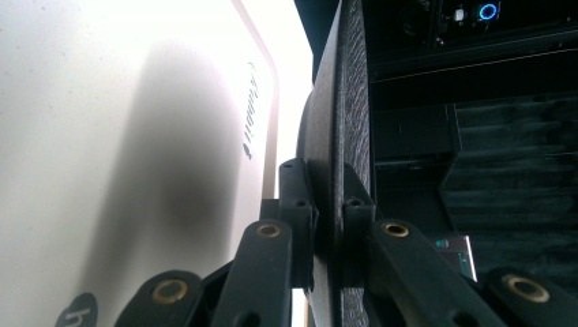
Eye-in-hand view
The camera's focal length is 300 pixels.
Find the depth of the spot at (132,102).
160 mm
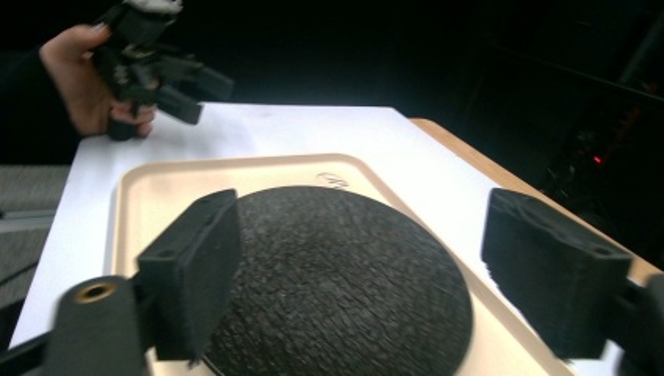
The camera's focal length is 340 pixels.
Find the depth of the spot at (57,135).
372 mm
